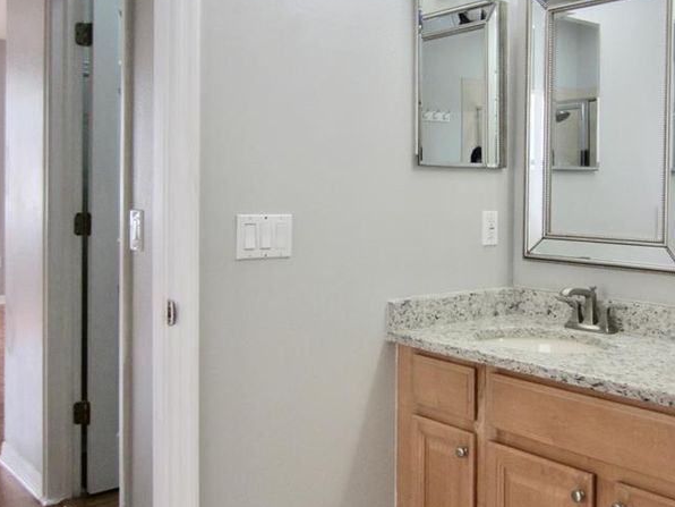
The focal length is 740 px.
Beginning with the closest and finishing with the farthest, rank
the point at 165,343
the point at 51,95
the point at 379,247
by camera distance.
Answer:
the point at 165,343
the point at 379,247
the point at 51,95

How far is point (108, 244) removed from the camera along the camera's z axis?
3093 mm

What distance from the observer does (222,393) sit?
6.31ft

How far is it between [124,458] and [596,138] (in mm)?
1760

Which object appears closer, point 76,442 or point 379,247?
point 379,247

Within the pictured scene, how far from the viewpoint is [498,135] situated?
242 cm

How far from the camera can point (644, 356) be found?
1.80m

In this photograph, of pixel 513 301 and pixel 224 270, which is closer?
pixel 224 270

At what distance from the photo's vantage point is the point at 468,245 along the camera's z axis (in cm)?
239

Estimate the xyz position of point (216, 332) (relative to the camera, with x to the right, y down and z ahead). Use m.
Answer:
(-0.30, 0.20, 1.90)

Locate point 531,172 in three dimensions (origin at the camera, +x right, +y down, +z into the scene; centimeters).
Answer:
(64, -26, 239)

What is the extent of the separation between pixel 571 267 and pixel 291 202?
0.94 meters

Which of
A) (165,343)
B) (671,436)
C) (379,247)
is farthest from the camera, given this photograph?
(379,247)

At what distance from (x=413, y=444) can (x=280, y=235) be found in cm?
74

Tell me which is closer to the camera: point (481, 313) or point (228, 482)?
point (228, 482)

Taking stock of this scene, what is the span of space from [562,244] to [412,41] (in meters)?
0.79

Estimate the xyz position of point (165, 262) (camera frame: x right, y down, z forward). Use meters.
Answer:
(-0.41, 0.02, 1.83)

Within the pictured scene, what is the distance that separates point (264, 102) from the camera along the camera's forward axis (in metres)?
1.93

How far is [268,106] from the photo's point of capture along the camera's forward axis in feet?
6.35

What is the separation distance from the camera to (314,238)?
2.05m

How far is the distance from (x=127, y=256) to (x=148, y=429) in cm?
52

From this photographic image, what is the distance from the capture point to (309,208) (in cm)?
203

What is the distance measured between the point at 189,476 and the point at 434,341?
708mm
